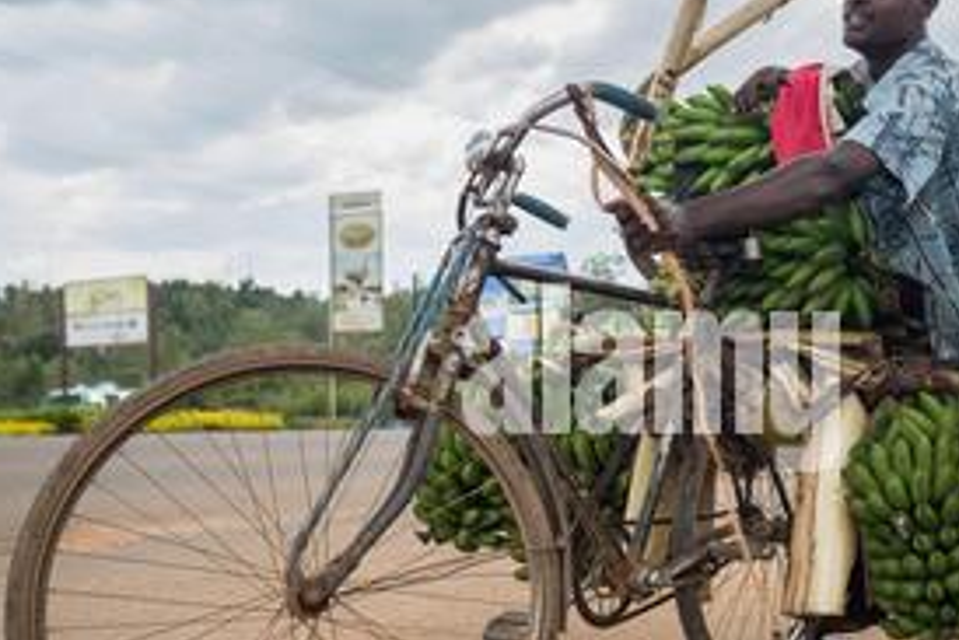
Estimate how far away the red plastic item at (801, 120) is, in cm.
319.9
